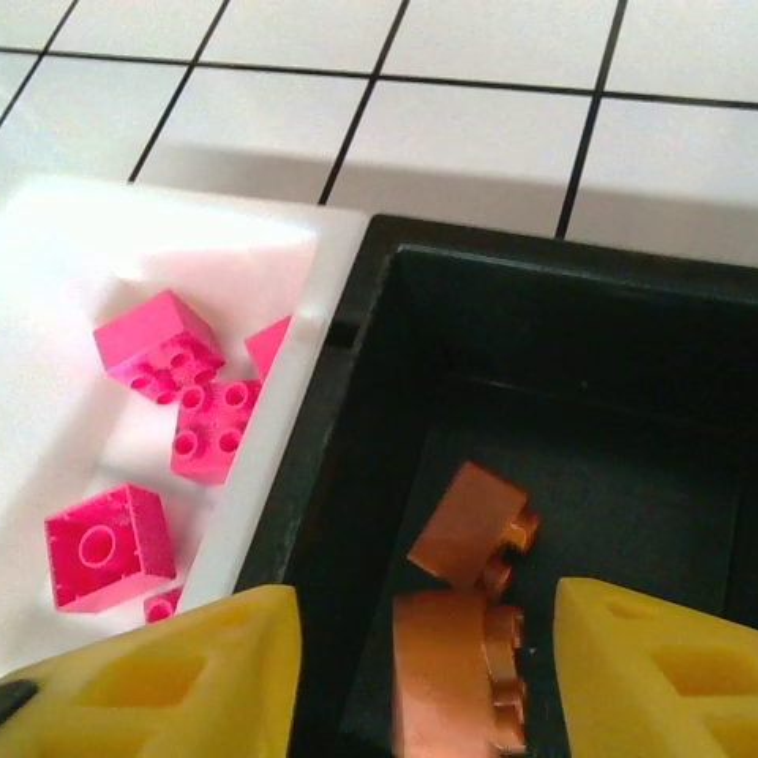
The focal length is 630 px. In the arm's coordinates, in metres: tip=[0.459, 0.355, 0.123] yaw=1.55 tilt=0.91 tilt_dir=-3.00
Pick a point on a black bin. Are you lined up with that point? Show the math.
Black bin: pixel (616, 292)
Where the gripper would land if lowered vertically: (468, 634)
Error right in the image ≈ 0.040 m
Error up in the image ≈ 0.070 m
Image right, in the arm's axes = (cos(yaw), sin(yaw)) = (cos(1.55), sin(1.55)) = (0.021, 1.000)
Image up, in the arm's axes = (-sin(yaw), cos(yaw)) = (-1.000, 0.021)
Move = error right * image right + error up * image up = 0.040 * (0.021, 1.000) + 0.070 * (-1.000, 0.021) = (-0.069, 0.041) m
New position = tip + move = (0.459, 0.355) + (-0.069, 0.041) = (0.390, 0.396) m
Length of the move = sqrt((-0.069)^2 + 0.041^2) = 0.080 m
Lined up (within 0.02 m)? 0.080 >= 0.02, so no
